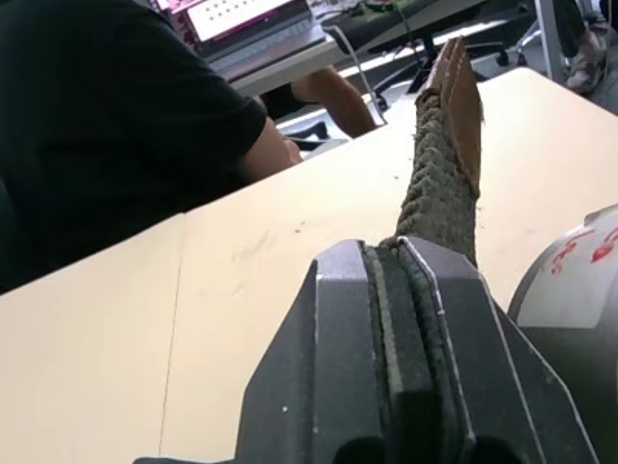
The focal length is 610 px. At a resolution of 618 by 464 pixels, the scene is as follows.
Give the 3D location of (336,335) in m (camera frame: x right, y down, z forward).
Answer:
(0.003, 0.011, 0.065)

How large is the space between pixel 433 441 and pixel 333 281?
0.022 m

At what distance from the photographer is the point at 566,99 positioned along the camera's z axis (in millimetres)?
608

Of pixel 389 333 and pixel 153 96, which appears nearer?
pixel 389 333

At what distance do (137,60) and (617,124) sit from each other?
0.621 meters

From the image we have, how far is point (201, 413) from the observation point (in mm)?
421

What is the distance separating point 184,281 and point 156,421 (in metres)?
0.194

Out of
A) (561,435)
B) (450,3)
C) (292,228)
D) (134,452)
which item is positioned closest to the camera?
(561,435)

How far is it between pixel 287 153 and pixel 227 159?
99 millimetres

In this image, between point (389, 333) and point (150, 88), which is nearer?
point (389, 333)

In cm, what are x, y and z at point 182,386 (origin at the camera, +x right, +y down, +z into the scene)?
(-9.7, 11.7, 45.9)

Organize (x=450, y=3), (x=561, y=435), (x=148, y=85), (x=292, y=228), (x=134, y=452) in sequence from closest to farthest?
(x=561, y=435) < (x=134, y=452) < (x=292, y=228) < (x=148, y=85) < (x=450, y=3)

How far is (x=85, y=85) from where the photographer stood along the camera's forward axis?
0.854 meters

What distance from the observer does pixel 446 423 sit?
0.196 ft

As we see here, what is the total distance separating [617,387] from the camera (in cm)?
9.2

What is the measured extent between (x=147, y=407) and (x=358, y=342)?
0.427m

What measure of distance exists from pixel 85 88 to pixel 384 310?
87.3 centimetres

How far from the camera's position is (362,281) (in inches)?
2.88

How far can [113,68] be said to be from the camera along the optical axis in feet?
2.777

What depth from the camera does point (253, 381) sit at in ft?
0.217

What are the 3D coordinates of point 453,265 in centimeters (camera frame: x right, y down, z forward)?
(1.9, 0.4, 7.8)

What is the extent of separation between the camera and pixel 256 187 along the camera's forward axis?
0.747 m
